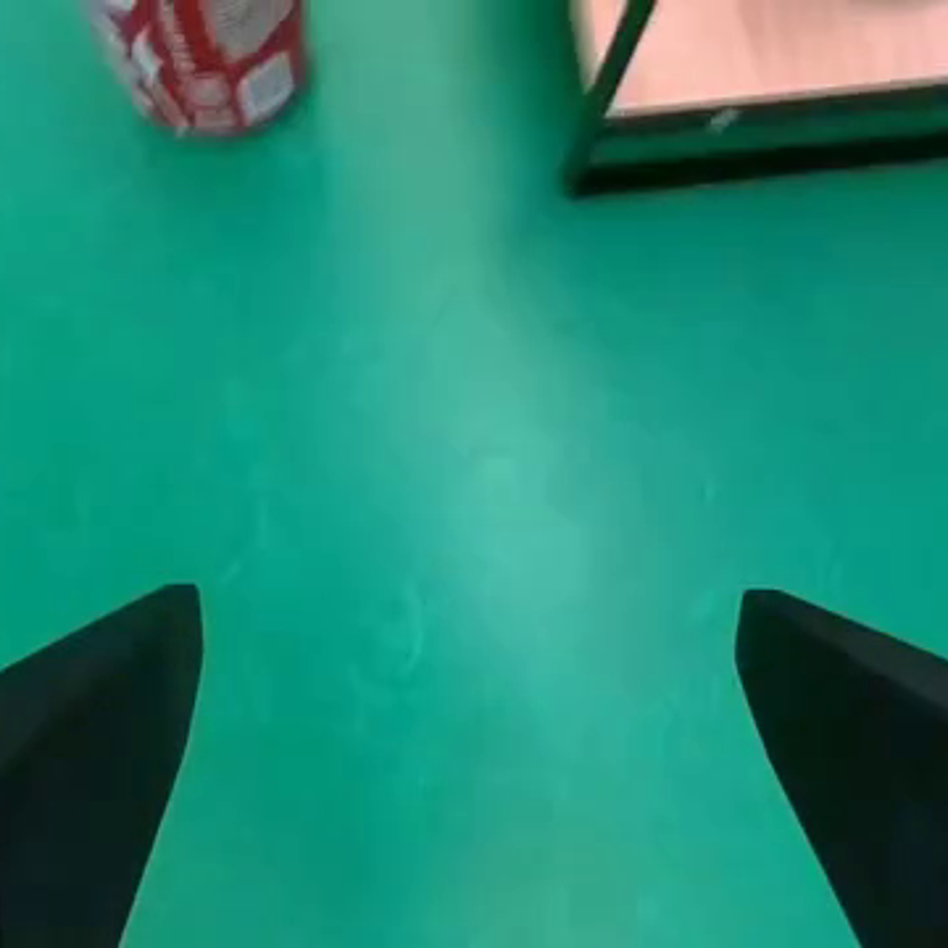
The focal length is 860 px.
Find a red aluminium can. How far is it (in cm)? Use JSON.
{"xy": [206, 53], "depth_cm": 23.1}
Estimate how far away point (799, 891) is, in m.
0.241
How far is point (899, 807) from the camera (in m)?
0.077
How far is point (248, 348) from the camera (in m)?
0.267
